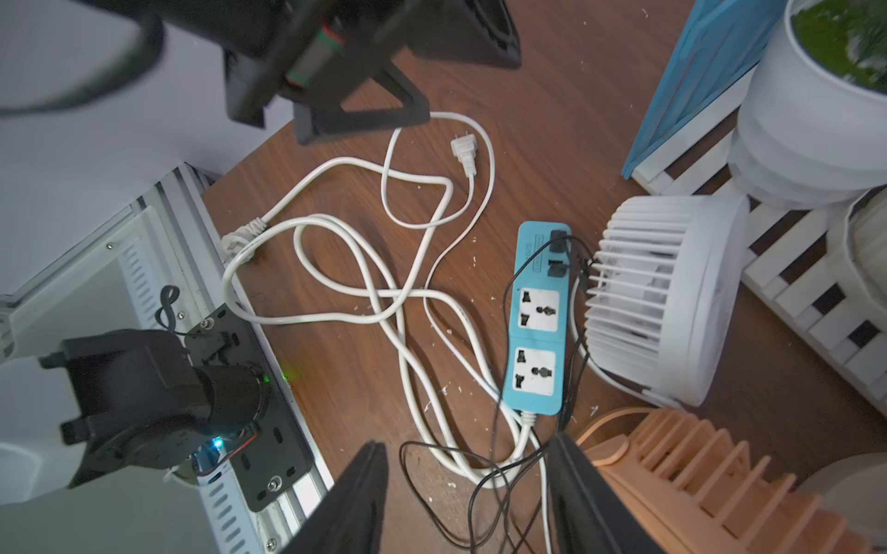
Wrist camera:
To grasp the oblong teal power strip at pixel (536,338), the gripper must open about 1.9 in.
